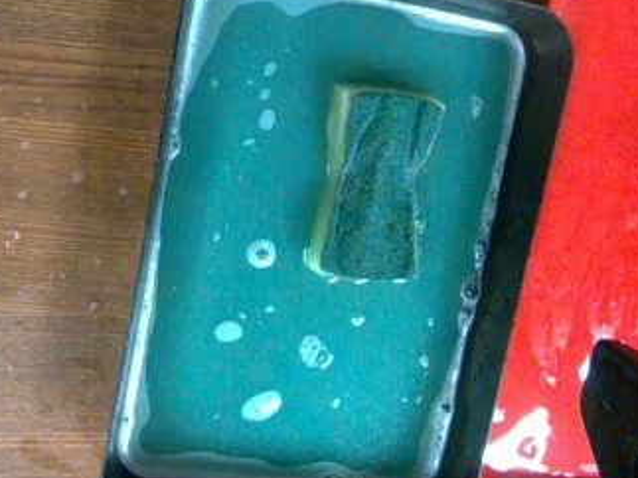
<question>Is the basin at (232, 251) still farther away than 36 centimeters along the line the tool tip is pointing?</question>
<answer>no</answer>
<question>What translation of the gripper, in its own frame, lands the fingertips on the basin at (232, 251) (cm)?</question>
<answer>The TCP reaches the basin at (232, 251) after a tool-frame translation of 2.1 centimeters left, 11.4 centimeters down and 19.7 centimeters forward.</answer>
